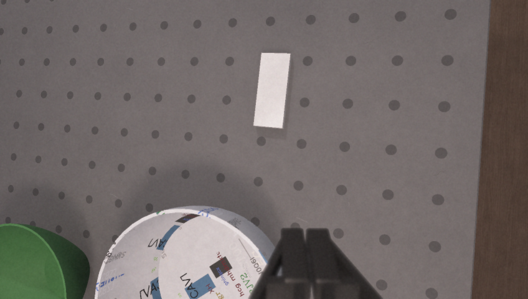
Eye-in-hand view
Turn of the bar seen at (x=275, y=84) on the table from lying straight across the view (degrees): 84
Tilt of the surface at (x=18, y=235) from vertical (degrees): 30
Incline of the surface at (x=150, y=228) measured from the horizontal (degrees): 81
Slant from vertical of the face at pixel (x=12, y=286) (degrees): 34
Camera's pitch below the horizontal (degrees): 76
